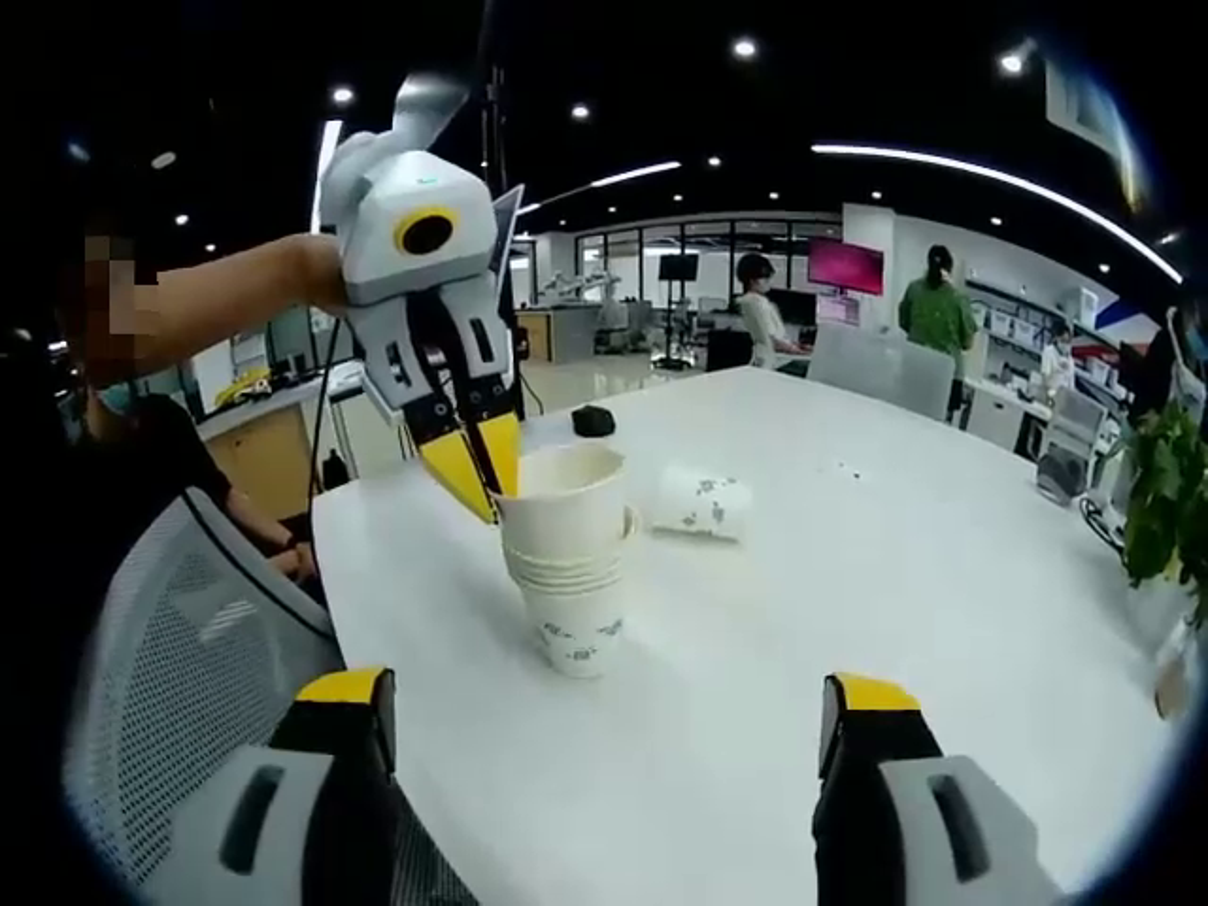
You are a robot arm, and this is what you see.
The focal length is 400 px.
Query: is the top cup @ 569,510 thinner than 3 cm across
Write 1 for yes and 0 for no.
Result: 0
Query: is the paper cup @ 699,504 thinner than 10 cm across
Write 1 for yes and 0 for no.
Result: 1
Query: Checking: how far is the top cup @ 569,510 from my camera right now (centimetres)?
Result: About 16.9 cm
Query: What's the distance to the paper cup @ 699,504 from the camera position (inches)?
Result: About 13.3 in
